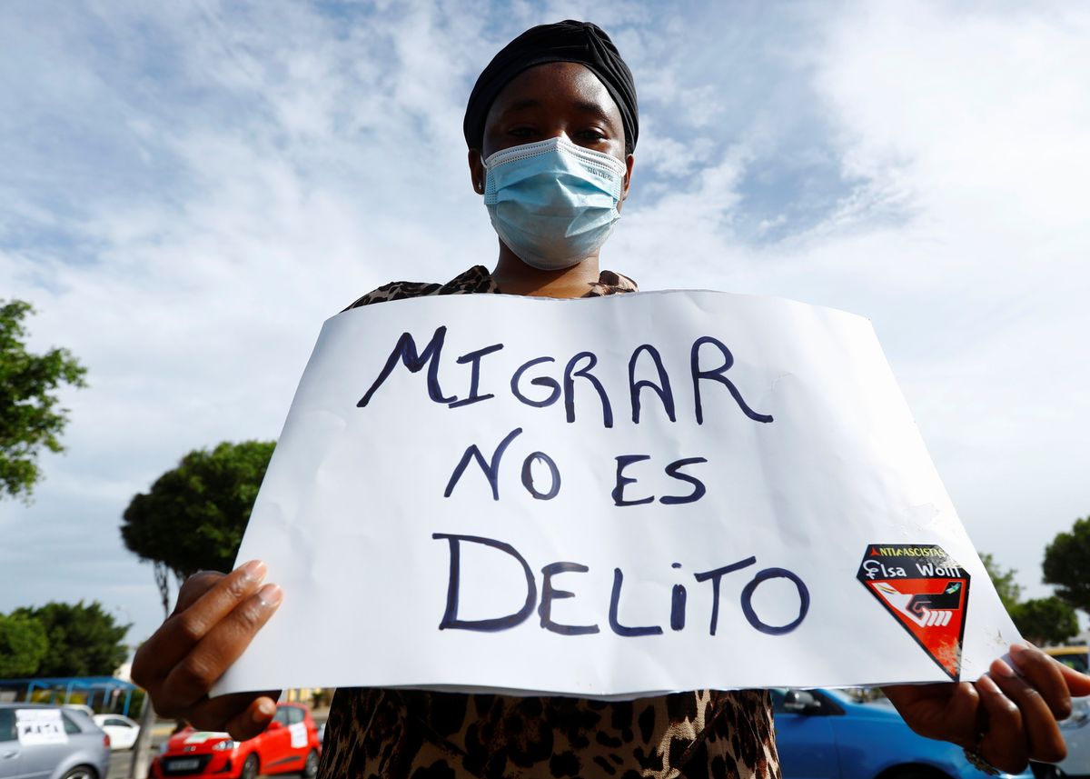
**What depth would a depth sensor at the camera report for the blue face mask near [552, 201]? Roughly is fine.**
Around 792 millimetres.

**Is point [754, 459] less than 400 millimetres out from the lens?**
No.

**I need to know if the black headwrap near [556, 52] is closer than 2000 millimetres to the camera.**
Yes.

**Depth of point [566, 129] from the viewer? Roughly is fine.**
Around 802 millimetres.

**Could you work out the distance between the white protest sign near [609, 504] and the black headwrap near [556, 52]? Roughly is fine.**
Around 457 millimetres.

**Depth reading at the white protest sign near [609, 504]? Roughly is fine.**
Around 577 millimetres.

